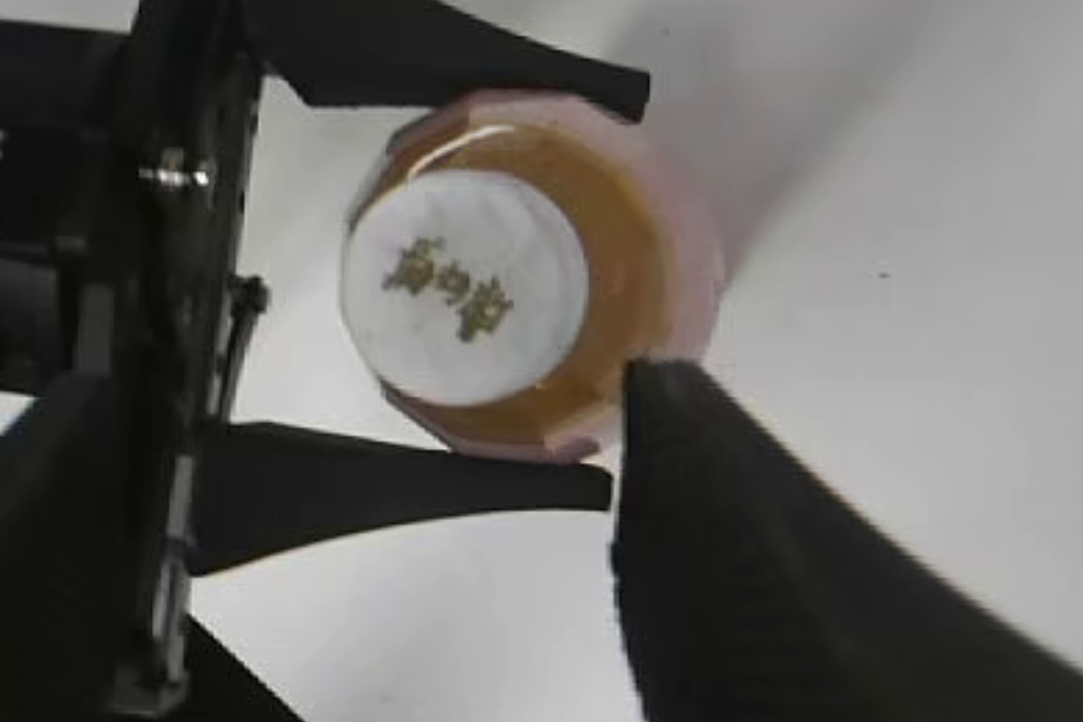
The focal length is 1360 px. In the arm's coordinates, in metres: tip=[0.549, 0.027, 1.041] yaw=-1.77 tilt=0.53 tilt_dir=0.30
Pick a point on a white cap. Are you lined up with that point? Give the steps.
White cap: pixel (465, 262)
Going straight down, the gripper lands at: (472, 402)
Error right in the image ≈ 0.000 m
Error up in the image ≈ 0.017 m
Image right, in the arm's axes = (cos(yaw), sin(yaw)) = (cos(-1.77), sin(-1.77)) = (-0.198, -0.980)
Image up, in the arm's axes = (-sin(yaw), cos(yaw)) = (0.980, -0.198)
Move = error right × image right + error up × image up = 0.000 × (-0.198, -0.980) + 0.017 × (0.980, -0.198) = (0.017, -0.003) m
New position = tip + move = (0.549, 0.027) + (0.017, -0.003) = (0.566, 0.024) m
Length of the move = √(0.017² + (-0.003)²) = 0.017 m
Lined up (within 0.02 m)? 0.017 < 0.02, so yes
